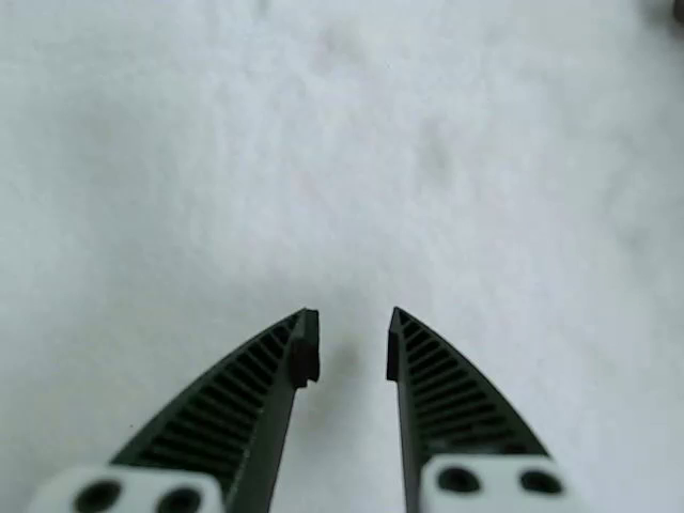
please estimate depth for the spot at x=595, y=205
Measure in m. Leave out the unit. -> 0.137
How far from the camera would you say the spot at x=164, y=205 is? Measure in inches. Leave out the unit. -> 6.2
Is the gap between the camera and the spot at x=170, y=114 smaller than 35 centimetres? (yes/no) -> Yes
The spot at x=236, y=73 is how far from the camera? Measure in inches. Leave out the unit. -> 6.3
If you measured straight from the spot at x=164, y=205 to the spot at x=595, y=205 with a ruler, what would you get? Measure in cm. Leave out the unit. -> 13.2
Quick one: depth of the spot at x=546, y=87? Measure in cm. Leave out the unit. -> 14.3
